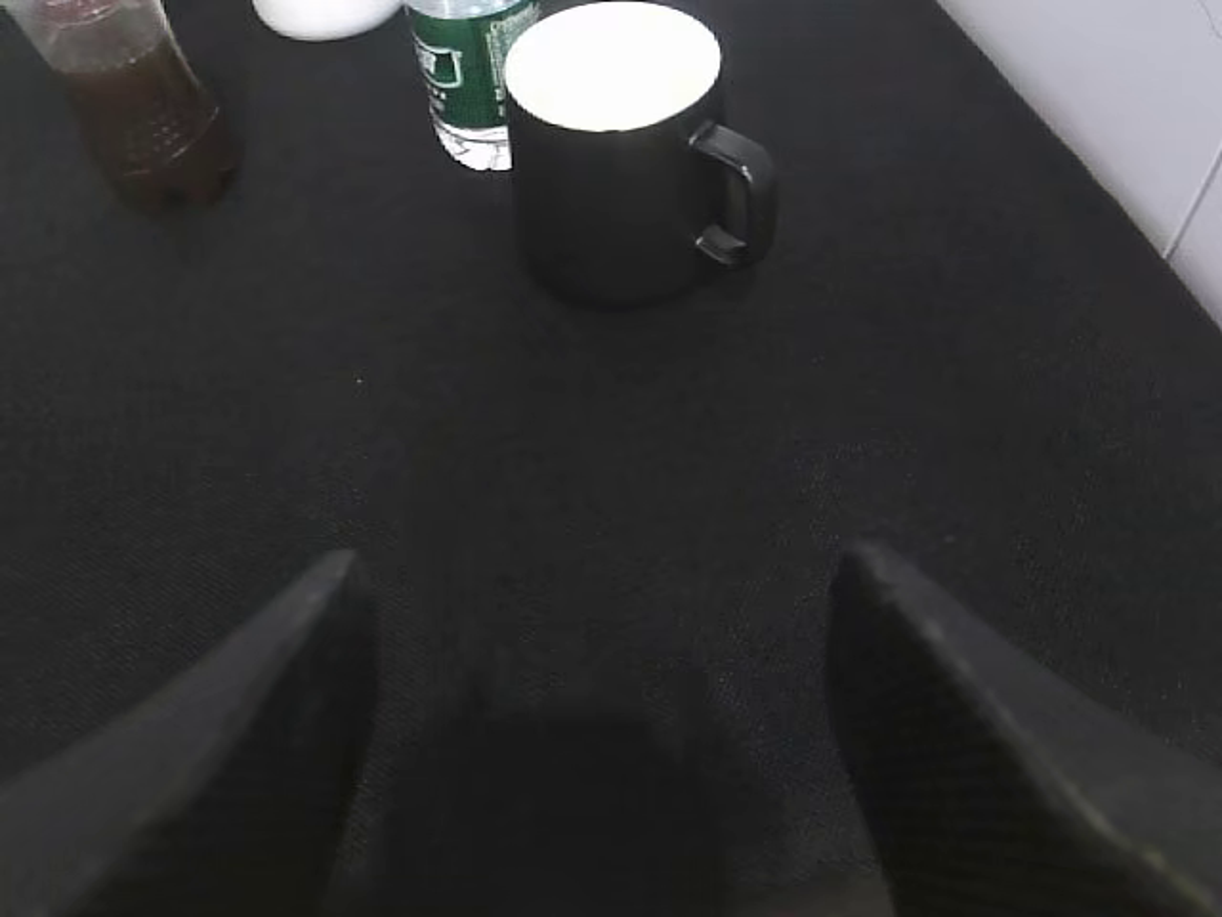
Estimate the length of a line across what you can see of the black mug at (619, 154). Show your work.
True size: about 9.3 cm
Endpoints: (513, 166), (752, 139)
Size in pixels = sqrt((752 - 513)^2 + (166 - 139)^2) = 241 px
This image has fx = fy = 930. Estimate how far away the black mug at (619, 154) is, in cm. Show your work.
Distance from the camera = focal length * true size / size in pixels = 930 * 9.3 / 241 = 35.9 cm
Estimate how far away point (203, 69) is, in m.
0.513
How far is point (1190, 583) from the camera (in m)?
0.305
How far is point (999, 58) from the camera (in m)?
0.496
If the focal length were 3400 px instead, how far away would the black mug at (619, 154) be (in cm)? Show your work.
Distance from the camera = focal length * true size / size in pixels = 3400 * 9.3 / 241 = 131.2 cm
